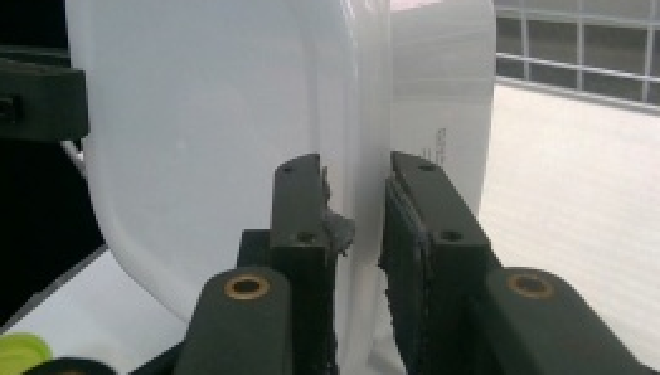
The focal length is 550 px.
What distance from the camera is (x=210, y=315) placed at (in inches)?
2.56

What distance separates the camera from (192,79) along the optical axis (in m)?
0.168

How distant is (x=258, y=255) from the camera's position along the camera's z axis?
0.089 metres

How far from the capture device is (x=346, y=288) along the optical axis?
12.2 centimetres

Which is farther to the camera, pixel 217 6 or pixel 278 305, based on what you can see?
pixel 217 6

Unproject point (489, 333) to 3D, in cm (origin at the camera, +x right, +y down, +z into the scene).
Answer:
(2.0, 1.8, 6.9)

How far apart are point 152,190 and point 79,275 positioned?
1.366 feet

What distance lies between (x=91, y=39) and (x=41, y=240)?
3.331ft

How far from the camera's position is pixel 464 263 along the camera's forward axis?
0.254 feet

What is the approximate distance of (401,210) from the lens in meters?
0.093

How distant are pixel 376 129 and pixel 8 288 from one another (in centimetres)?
115.6

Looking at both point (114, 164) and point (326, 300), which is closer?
point (326, 300)

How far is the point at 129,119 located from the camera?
192 mm

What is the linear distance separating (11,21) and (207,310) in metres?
1.140

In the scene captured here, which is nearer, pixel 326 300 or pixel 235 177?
pixel 326 300

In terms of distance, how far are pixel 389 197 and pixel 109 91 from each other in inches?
5.32

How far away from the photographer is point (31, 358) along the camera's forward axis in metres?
0.417

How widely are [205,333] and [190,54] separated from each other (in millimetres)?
121

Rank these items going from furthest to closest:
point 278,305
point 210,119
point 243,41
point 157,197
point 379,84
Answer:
point 157,197 > point 210,119 > point 243,41 > point 379,84 > point 278,305

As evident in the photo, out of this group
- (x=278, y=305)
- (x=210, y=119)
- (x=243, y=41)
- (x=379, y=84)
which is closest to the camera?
(x=278, y=305)

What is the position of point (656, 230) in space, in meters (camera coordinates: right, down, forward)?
(0.111, 0.015, 0.192)

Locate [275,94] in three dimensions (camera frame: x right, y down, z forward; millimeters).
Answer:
(-14, -24, 141)

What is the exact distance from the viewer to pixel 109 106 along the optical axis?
0.196 metres
